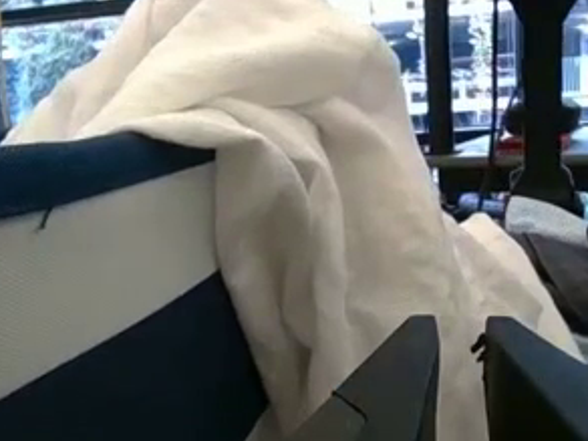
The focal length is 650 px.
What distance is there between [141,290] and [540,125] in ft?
1.993

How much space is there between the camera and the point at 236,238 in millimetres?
144

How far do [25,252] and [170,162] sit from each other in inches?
1.43

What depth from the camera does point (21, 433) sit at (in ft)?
0.338

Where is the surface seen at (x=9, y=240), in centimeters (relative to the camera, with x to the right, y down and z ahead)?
(-3.8, 0.3, 9.3)

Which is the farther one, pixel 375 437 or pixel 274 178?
pixel 274 178

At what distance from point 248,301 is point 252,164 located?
3.3 centimetres

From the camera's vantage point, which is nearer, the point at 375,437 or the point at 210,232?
the point at 375,437

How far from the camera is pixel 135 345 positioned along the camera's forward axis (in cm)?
12.3

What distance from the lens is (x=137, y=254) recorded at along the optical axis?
0.393 ft

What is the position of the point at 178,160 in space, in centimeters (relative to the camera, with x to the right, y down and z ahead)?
(-2.1, -1.1, 12.8)

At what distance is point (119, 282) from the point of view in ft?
0.382

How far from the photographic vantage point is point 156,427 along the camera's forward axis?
13.2cm

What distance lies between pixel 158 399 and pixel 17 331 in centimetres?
4.0

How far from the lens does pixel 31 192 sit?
0.311 ft

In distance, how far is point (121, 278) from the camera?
11.7 cm

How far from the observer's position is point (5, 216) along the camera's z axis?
0.300ft

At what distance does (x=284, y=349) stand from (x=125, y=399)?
0.045 m

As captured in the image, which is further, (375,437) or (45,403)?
(45,403)

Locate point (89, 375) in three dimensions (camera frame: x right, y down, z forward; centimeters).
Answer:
(-3.3, 2.6, 11.3)
